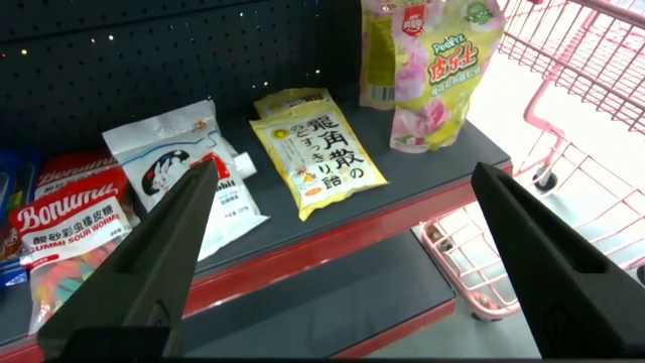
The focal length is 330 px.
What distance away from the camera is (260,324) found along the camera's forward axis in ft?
2.358

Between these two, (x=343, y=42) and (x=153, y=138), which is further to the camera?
(x=343, y=42)

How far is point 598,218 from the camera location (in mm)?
1040

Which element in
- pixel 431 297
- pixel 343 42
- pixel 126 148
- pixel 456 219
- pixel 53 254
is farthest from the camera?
pixel 456 219

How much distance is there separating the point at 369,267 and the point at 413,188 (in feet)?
1.307

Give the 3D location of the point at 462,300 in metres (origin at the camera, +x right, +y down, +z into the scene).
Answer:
(0.366, 0.291, 0.850)

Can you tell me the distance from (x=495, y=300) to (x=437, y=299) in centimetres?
14.3

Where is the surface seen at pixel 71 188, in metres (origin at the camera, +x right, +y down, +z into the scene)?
(-0.299, 0.000, 0.397)

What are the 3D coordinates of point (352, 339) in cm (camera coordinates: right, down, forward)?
(6.9, 32.4, 70.8)

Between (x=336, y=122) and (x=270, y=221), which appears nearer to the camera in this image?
(x=270, y=221)

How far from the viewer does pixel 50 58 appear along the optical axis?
422mm

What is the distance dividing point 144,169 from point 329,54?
1.163 feet

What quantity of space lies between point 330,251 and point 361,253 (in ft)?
1.376

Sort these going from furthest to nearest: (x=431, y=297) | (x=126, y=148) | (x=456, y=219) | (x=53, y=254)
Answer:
(x=456, y=219)
(x=431, y=297)
(x=126, y=148)
(x=53, y=254)

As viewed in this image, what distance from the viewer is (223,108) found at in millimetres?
563

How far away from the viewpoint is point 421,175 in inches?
18.75

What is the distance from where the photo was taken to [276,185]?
45.7 centimetres

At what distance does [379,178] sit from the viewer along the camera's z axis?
45.5 cm

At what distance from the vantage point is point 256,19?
490 mm

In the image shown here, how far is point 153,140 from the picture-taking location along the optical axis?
44.8 centimetres

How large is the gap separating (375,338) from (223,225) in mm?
489

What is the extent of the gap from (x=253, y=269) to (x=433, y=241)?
60.3cm
